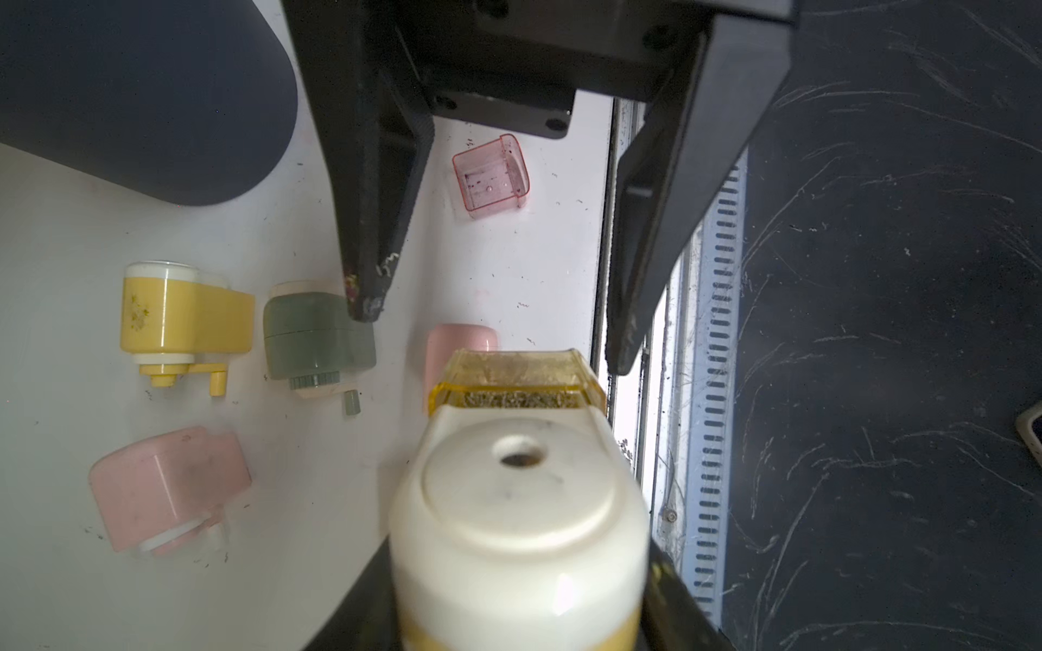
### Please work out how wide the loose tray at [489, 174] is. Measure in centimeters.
Side to side, the width of the loose tray at [489, 174] is about 6.7 centimeters.

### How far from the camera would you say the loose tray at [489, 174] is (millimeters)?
The loose tray at [489, 174] appears at a camera distance of 349 millimeters.

